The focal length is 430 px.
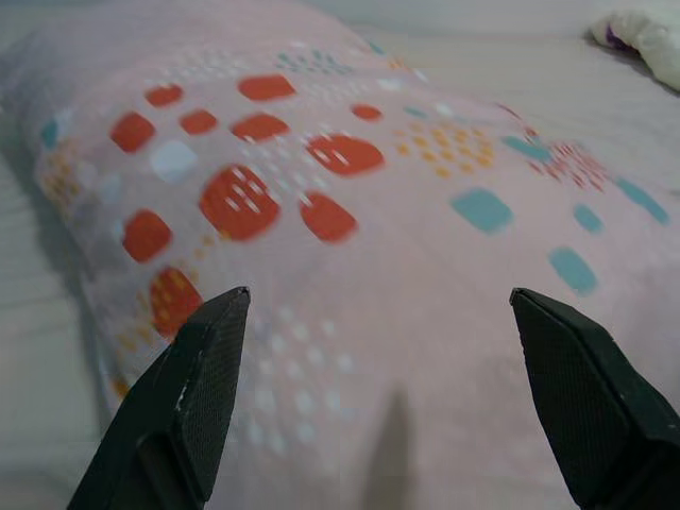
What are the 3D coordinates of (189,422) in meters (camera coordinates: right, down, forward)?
(-0.025, 0.028, 0.070)

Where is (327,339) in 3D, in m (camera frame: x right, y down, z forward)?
(-0.005, 0.036, 0.172)

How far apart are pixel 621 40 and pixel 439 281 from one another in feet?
3.347

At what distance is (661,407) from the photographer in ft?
0.223

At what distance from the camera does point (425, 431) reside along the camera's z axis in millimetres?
161

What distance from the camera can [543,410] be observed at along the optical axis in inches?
3.72

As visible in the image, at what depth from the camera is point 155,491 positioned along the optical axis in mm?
66

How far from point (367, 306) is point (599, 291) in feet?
0.359

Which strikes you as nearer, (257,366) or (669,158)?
(257,366)

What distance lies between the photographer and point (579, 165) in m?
0.258

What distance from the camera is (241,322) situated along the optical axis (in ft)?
0.348

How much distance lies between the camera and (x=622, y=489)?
7.0 cm

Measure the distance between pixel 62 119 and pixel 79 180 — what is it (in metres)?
0.062

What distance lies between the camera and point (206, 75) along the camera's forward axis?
0.931 feet

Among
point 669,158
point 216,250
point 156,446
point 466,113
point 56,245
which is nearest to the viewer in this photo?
point 156,446

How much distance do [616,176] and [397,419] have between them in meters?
0.210

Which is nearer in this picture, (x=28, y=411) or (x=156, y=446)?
(x=156, y=446)

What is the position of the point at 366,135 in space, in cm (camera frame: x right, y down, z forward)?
(1.4, -6.4, 24.0)

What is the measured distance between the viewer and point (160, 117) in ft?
0.838

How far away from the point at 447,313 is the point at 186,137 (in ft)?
0.563

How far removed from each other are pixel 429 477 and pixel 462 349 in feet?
0.163

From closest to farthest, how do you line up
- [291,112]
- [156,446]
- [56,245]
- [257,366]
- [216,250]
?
[156,446] < [257,366] < [216,250] < [291,112] < [56,245]

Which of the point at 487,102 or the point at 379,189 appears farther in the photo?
the point at 487,102
